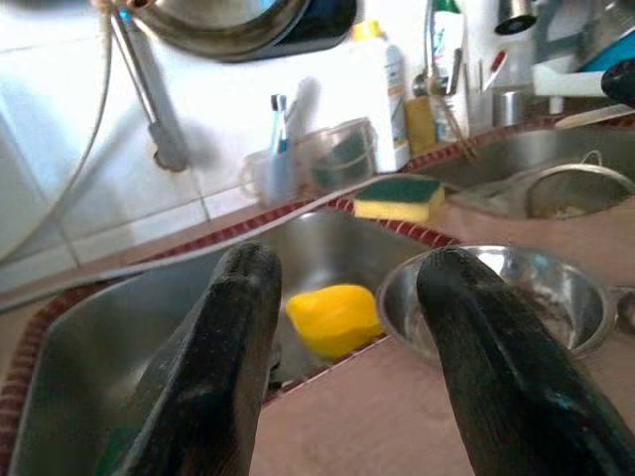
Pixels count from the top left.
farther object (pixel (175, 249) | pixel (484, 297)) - Pixel (175, 249).
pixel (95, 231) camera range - 22 in.
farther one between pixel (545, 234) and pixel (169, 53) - Pixel (169, 53).
